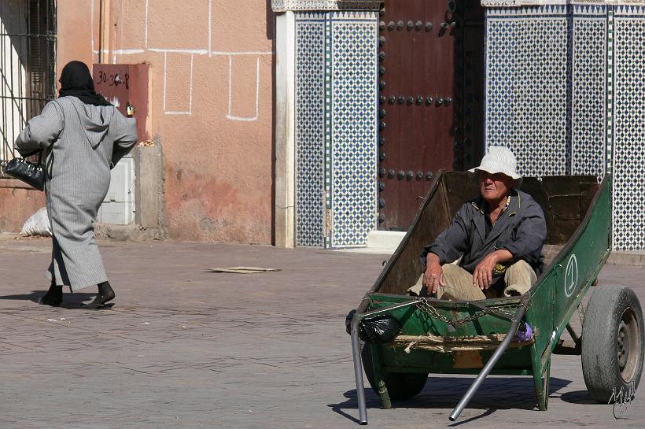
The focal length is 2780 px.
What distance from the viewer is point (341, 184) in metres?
27.3

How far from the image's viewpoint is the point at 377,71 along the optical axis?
27.3 metres

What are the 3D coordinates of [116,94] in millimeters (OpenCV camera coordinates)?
(-2152, -1259, 29125)

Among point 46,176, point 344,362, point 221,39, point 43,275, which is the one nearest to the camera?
point 344,362

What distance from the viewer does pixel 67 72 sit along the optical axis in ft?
63.8

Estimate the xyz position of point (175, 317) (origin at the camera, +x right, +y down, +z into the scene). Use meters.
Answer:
(-0.99, 0.69, 18.75)

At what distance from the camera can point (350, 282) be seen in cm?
2250

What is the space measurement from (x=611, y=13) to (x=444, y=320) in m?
12.3

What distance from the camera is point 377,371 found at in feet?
41.5

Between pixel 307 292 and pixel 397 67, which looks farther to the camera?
pixel 397 67

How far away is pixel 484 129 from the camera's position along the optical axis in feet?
83.9

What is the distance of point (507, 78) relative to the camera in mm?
25266

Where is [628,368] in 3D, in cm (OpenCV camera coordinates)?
(148, 75, 1346)

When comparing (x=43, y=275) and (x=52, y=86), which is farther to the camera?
(x=52, y=86)

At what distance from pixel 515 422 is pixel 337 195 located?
15266 millimetres

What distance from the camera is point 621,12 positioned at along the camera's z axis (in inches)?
950

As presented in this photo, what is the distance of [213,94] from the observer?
93.1 feet

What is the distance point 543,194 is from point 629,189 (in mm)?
8760

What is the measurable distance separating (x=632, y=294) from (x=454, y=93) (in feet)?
43.6

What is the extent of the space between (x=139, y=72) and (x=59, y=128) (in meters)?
9.82

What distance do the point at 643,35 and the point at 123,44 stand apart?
7111 mm

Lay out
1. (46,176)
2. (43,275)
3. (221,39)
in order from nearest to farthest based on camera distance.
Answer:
(46,176)
(43,275)
(221,39)

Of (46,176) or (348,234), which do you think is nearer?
(46,176)
